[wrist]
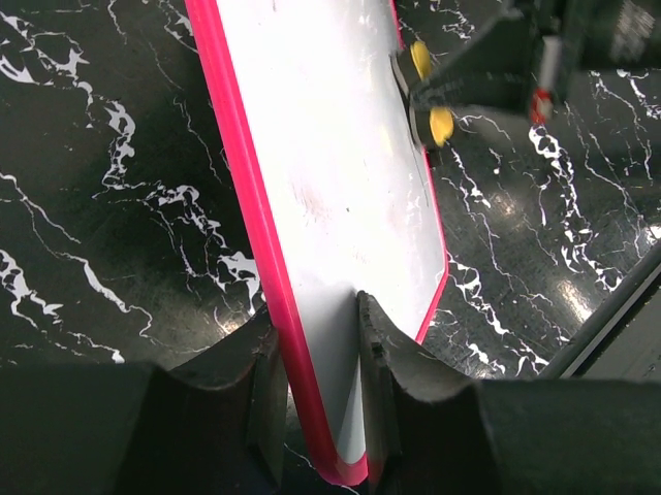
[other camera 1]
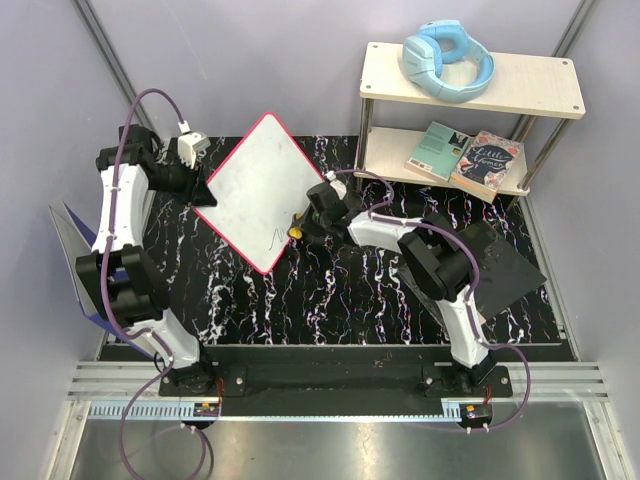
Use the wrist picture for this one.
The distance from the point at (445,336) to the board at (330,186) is 11 inches.
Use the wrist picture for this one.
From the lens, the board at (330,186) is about 6 inches away.
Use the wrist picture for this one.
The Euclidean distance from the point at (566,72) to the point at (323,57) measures 6 inches.
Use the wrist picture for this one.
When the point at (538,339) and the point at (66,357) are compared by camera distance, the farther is the point at (538,339).
